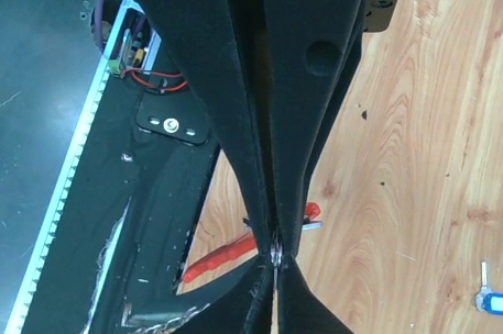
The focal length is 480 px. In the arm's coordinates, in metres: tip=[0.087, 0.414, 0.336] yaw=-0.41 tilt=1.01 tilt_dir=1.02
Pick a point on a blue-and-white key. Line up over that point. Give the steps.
Blue-and-white key: pixel (501, 304)
Going straight down, the gripper lands at: (220, 261)
Error right in the picture ≈ 0.294 m
Error up in the picture ≈ -0.045 m
Picture right, in the arm's axes = (cos(yaw), sin(yaw)) = (cos(-0.41), sin(-0.41)) = (0.917, -0.399)
Picture up, in the arm's axes = (-sin(yaw), cos(yaw)) = (0.399, 0.917)
Move = error right · picture right + error up · picture up = 0.294 · (0.917, -0.399) + (-0.045) · (0.399, 0.917) = (0.252, -0.159) m
Goal = tip + move = (0.087, 0.414) + (0.252, -0.159) = (0.339, 0.255) m
Length of the move = √(0.252² + (-0.159)²) = 0.298 m
Lined up before moving (within 0.02 m)? 0.298 ≥ 0.02, so no
